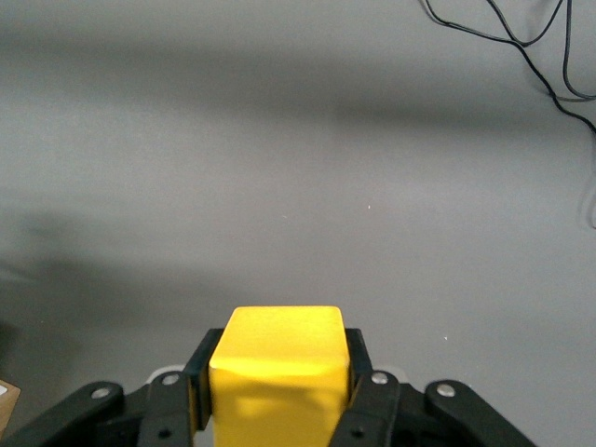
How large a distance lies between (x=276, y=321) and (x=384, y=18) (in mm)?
512

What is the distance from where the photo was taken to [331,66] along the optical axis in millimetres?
524

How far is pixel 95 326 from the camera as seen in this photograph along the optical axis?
1.926 feet

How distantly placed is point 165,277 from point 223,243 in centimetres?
11.0

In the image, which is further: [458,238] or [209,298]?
[209,298]

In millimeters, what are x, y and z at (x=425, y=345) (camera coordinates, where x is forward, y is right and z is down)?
(553, 192, 185)

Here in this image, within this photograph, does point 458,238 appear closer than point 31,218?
Yes

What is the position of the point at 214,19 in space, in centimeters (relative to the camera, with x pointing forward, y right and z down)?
(52.9, -12.7, -30.5)

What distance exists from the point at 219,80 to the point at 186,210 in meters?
0.20

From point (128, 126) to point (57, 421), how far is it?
53.9cm

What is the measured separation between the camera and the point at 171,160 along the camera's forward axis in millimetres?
552

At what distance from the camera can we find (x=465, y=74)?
1.683 feet

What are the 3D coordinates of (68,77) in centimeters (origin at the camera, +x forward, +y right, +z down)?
(55.1, -35.8, -22.7)

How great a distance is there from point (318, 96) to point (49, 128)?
16.62 inches

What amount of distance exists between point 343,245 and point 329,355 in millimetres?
421

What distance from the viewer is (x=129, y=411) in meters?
0.11

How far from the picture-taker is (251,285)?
0.56m

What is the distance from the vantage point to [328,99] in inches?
20.81

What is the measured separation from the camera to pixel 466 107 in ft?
1.70

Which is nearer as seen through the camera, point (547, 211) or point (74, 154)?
point (547, 211)

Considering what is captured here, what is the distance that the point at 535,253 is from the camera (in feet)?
1.74
